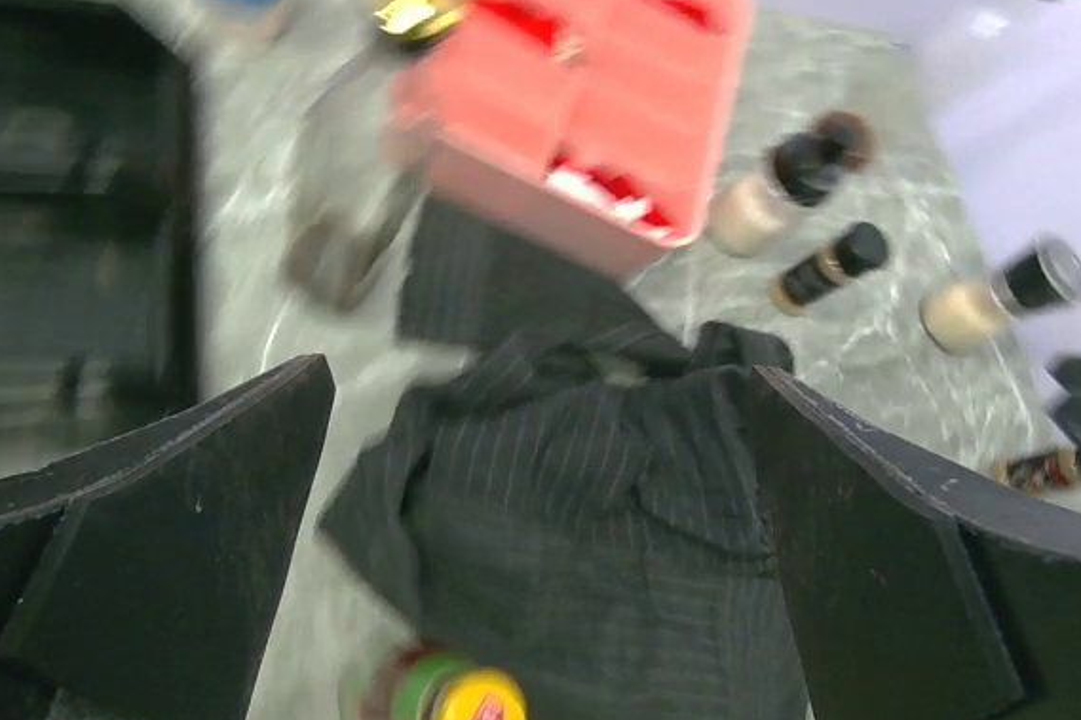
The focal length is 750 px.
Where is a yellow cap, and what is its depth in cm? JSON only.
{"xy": [483, 701], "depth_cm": 25.9}
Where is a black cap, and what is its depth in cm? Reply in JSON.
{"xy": [1049, 276], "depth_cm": 60.7}
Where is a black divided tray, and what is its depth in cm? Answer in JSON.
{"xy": [78, 103], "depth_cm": 47.0}
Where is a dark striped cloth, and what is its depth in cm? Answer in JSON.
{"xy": [559, 521], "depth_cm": 46.7}
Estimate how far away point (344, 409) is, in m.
0.467
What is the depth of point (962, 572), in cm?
6.8
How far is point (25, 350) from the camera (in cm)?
40.7
